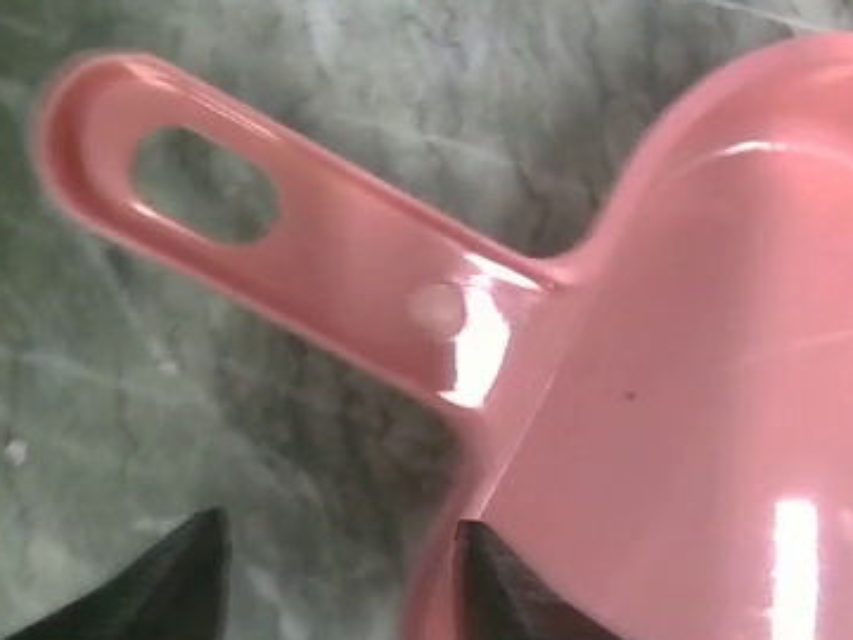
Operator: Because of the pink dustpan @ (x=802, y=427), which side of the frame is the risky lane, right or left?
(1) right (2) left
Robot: (1) right
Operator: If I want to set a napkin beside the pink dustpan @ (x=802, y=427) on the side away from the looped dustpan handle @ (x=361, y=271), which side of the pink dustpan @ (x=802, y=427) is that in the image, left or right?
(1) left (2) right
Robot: (2) right
